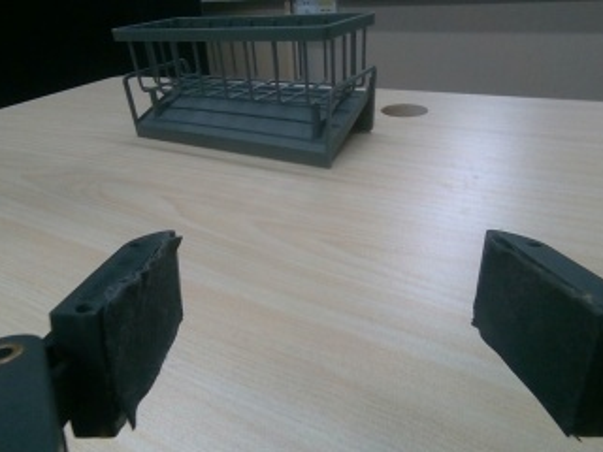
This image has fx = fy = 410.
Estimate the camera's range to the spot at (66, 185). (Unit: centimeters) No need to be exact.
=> 34 centimeters
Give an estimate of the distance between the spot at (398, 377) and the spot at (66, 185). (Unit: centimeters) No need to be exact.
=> 31 centimeters
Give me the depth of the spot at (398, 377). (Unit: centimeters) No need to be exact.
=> 17 centimeters
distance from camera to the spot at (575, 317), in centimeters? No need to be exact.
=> 7 centimeters
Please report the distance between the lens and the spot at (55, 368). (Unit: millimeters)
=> 62 millimeters
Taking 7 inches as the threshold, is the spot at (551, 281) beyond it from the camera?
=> no
